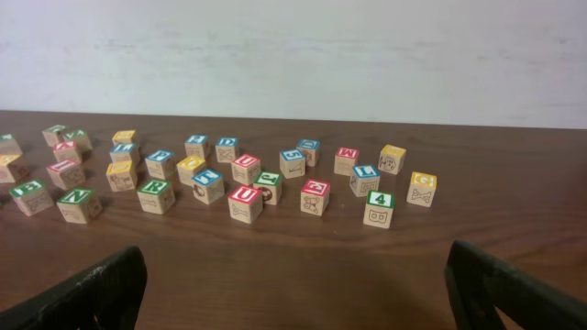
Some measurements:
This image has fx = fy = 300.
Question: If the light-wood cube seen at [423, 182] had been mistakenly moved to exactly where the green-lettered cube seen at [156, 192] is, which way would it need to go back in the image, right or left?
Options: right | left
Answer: right

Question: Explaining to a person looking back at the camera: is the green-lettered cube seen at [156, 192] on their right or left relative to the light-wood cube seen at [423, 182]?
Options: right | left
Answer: right

